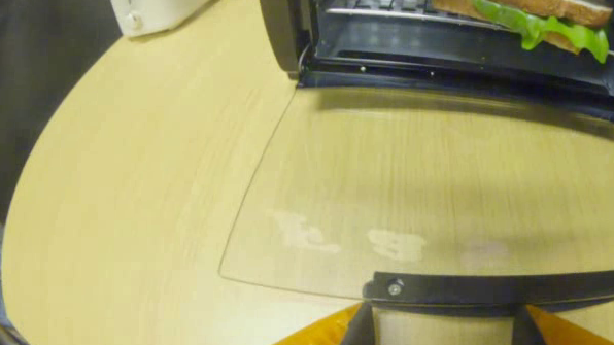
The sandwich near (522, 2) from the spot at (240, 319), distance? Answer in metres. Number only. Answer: 0.269
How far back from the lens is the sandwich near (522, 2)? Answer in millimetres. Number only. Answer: 149
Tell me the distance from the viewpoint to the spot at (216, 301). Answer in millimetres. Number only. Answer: 184
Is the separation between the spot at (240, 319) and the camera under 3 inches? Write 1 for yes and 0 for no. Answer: 0
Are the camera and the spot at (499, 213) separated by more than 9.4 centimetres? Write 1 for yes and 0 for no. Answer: 1
